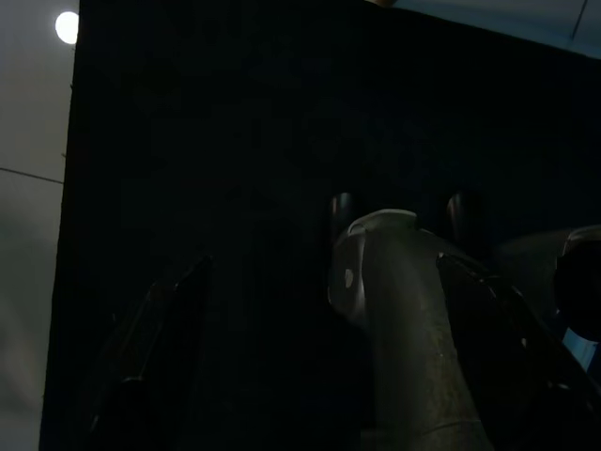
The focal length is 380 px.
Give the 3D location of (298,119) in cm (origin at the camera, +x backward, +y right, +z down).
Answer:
(-59.9, -1.0, -16.4)

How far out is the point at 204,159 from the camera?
0.599m

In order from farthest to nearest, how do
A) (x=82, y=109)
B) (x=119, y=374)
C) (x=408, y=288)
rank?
(x=82, y=109)
(x=408, y=288)
(x=119, y=374)

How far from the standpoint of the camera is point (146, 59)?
1.888 feet

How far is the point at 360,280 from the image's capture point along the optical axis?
0.283 m

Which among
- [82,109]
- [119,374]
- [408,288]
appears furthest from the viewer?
[82,109]

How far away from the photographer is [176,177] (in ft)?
1.966

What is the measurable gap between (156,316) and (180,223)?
1.834 feet

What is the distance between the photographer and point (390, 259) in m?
0.222

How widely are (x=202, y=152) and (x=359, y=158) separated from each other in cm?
24.7

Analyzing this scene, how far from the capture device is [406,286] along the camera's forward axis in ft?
0.633

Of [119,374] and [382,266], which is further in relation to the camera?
[382,266]

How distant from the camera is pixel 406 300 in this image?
185 millimetres

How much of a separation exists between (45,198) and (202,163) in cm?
25.8

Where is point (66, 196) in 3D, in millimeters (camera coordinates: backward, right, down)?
(-592, -372, -43)

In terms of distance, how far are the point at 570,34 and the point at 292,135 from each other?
46.6cm

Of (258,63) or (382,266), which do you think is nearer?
(382,266)

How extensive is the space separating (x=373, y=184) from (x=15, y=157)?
1.839 feet

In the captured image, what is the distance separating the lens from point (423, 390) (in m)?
0.141

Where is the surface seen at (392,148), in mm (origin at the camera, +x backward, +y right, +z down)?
(-607, 140, -120)

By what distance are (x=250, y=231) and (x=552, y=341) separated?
561mm

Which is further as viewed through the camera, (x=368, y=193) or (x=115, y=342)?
(x=368, y=193)

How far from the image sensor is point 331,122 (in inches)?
23.66
